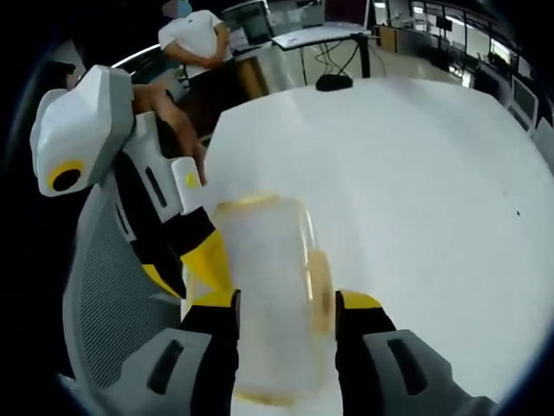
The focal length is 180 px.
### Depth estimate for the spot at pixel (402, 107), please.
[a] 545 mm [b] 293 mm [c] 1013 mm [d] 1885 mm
b

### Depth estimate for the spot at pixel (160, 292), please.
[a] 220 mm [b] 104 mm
a

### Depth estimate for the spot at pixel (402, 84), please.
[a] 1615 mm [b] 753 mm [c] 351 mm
c

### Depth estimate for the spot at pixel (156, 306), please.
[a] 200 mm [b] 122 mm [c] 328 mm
a

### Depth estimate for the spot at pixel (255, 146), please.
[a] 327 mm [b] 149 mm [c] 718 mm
a

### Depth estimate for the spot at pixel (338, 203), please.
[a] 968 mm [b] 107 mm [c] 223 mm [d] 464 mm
c

